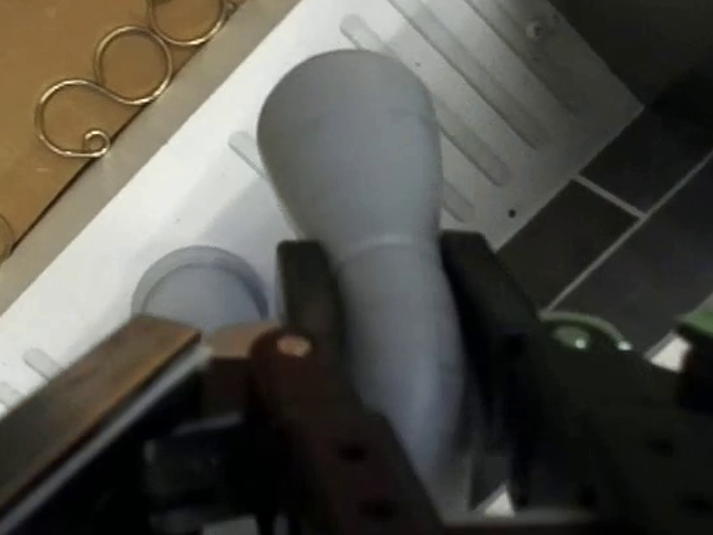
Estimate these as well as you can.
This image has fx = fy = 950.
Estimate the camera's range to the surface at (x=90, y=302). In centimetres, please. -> 33.7 centimetres
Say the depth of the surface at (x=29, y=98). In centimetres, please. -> 39.8 centimetres
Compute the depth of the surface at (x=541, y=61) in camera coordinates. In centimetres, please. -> 33.6 centimetres
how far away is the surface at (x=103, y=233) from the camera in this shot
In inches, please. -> 12.9 inches
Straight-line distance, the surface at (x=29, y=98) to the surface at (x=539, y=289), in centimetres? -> 22.9 centimetres
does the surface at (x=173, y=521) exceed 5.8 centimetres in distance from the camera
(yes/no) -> Yes
